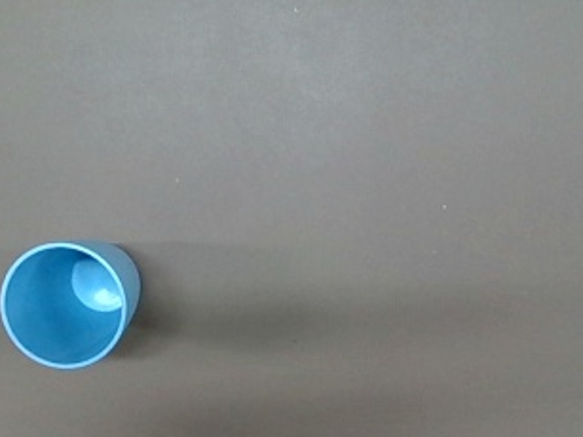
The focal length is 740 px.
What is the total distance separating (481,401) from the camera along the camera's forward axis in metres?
0.563

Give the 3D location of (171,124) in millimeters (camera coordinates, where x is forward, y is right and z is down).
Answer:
(542, -87, -67)

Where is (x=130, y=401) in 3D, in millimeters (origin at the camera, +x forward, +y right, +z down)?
(562, -127, 143)

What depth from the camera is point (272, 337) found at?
557 millimetres

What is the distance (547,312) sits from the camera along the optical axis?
0.557 metres

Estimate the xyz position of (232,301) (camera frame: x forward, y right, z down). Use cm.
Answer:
(55.5, -4.5, 6.3)

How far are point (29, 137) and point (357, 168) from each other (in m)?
0.241

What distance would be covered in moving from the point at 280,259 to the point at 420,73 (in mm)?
167

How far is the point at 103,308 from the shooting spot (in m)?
0.551

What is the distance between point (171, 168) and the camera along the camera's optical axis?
1.789 feet

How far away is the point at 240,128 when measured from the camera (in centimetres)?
54.3

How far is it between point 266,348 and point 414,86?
221 mm

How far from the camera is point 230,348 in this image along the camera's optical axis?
0.558m

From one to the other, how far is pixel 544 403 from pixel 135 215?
344 millimetres

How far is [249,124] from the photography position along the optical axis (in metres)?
0.543

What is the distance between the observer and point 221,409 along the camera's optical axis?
56.3 cm

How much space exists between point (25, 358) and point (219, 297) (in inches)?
6.28

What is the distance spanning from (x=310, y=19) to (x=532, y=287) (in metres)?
0.255
